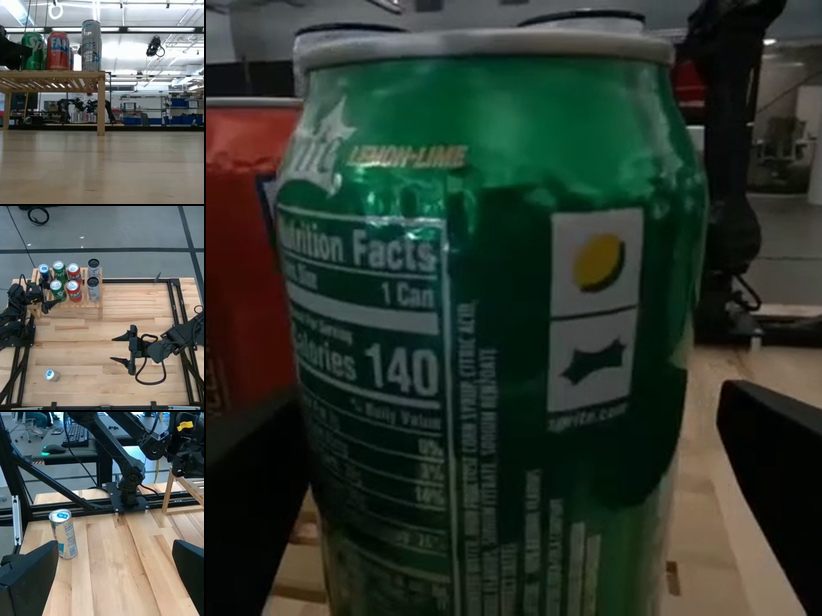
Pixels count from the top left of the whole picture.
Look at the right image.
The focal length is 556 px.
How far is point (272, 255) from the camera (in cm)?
16.1
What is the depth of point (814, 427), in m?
0.08
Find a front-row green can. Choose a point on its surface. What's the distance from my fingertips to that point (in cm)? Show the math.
Where the fingertips would meet: pixel (536, 410), depth ≈ 11.0 cm
Front-row green can: pixel (499, 308), depth ≈ 6.7 cm
Ahead = object depth − fingertip depth = 6.7 − 11.0 = -4.3 cm
Right of the fingertips ≈ -0.8 cm
Down from the fingertips ≈ -2.0 cm
Total distance = √(ahead² + right² + down²) = √((-4.3)² + (-0.8)² + (-2.0)²) = 4.8 cm
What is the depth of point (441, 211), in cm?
6.3
